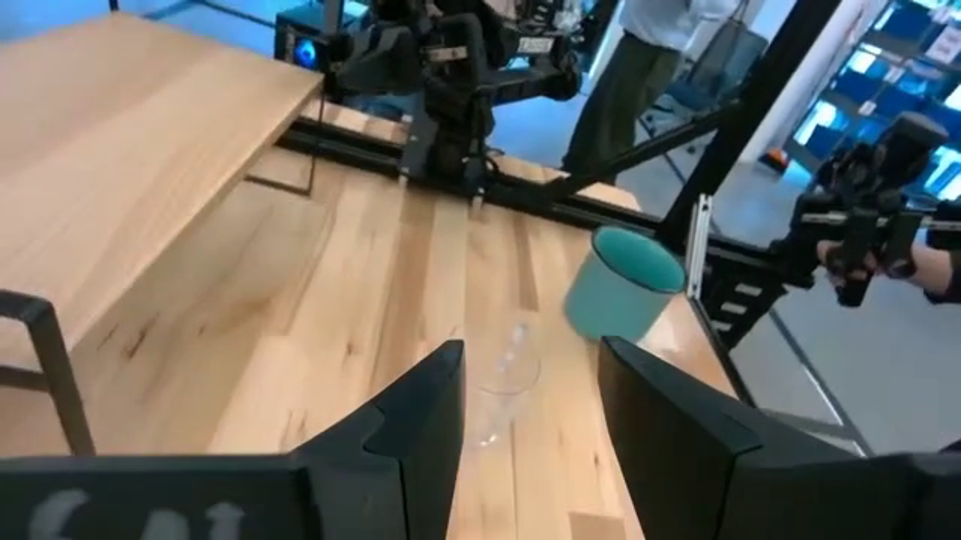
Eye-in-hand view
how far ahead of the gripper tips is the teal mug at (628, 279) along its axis Approximately 35.1 centimetres
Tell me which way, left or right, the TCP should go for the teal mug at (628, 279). Right
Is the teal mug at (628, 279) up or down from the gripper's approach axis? Down
